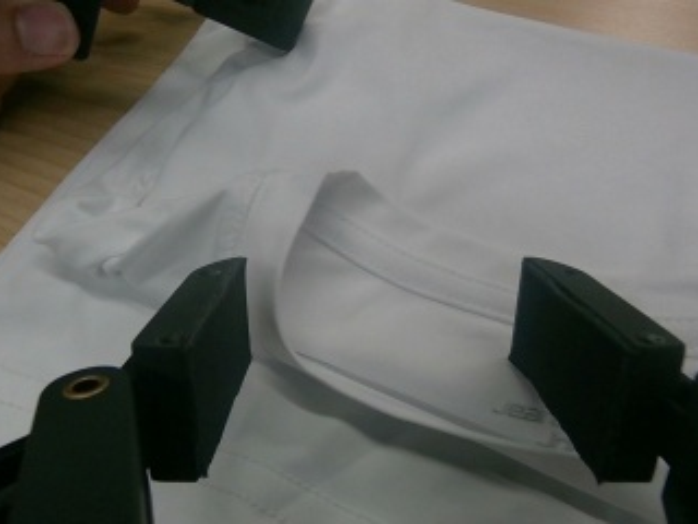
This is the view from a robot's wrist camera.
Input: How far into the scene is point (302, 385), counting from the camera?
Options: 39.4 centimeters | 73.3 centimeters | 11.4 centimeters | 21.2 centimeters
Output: 11.4 centimeters
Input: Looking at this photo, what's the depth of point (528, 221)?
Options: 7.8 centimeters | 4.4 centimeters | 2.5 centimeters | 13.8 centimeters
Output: 13.8 centimeters
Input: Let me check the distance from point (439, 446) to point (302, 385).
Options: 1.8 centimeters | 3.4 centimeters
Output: 3.4 centimeters
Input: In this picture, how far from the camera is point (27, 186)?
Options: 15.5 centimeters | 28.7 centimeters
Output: 15.5 centimeters
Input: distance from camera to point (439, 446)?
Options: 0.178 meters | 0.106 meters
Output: 0.106 meters
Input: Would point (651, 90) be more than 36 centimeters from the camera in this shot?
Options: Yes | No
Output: No
